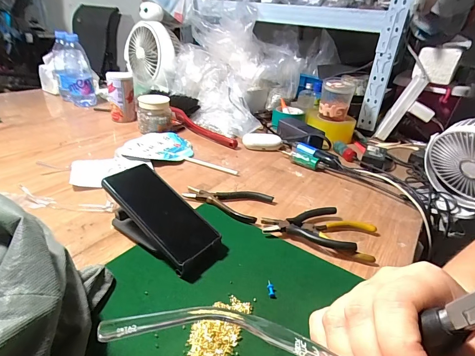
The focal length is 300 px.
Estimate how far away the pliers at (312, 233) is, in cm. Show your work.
Edges: (261, 220), (357, 244)
True size across the line of sight ≈ 14.7 cm
Size in pixels = sqrt((357 - 261)^2 + (244 - 220)^2) = 99 px
Depth = focal length * true size / size in pixels = 300 * 14.7 / 99 = 44.5 cm
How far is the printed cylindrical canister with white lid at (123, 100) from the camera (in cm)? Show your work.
Edges: (118, 71), (123, 122)
True size across the line of sight ≈ 14.1 cm
Size in pixels = sqrt((123 - 118)^2 + (122 - 71)^2) = 51 px
Depth = focal length * true size / size in pixels = 300 * 14.1 / 51 = 82.9 cm
